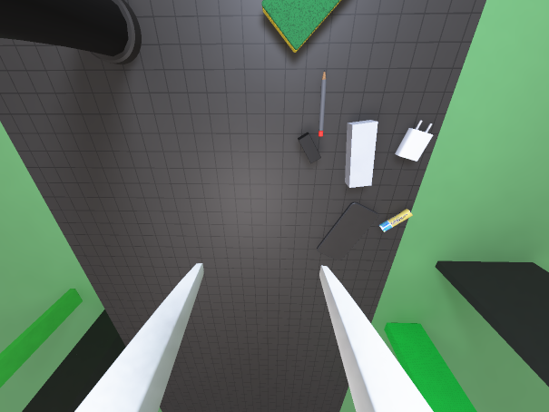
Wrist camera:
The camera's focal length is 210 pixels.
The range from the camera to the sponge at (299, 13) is 11.4 in.
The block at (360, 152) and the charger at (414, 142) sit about 3.7 in from each other.
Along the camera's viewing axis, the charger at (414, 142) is 14.7 in out.
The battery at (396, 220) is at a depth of 17.7 in.
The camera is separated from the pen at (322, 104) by 14.1 in.
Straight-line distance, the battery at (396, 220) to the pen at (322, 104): 11.1 in.
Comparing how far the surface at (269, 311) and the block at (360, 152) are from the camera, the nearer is the block at (360, 152).
